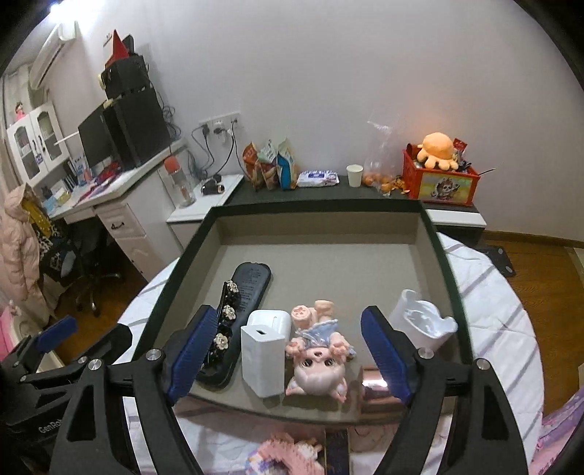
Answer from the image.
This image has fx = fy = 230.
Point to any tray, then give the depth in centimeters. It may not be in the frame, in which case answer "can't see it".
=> 431,235, 21cm
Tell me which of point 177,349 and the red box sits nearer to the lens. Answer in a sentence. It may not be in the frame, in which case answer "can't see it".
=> The nearer to the camera, of point 177,349 and the red box, is point 177,349.
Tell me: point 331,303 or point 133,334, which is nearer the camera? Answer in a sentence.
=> Between point 331,303 and point 133,334, the one closer to the camera is point 331,303.
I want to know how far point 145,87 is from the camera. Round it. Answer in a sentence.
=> The distance between the camera and point 145,87 comes out to 74cm.
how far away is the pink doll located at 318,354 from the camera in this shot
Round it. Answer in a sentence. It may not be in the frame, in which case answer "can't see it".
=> The pink doll located at 318,354 lies at roughly 16cm from the camera.
